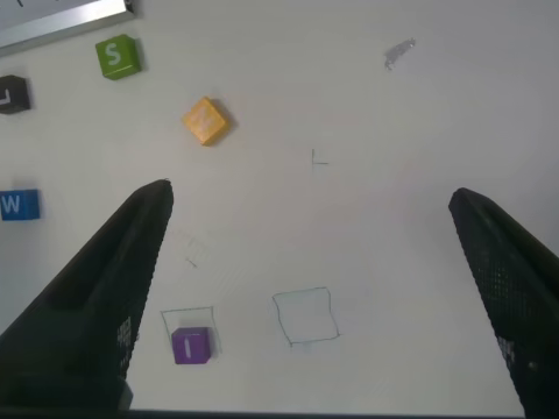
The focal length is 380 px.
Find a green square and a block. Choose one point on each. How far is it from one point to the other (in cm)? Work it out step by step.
Green square: pixel (117, 50), depth ≈ 32.2 cm
Block: pixel (8, 98), depth ≈ 34.5 cm
Offset in the image plane ≈ 11.5 cm
Depth offset = 34.5 - 32.2 = 2.3 cm
Straight-line distance = √(offset in the image plane² + depth offset²) = √(11.5² + 2.3²) = 11.7 cm
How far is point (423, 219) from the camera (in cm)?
31.0
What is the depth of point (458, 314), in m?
0.313
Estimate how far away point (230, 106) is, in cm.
32.8
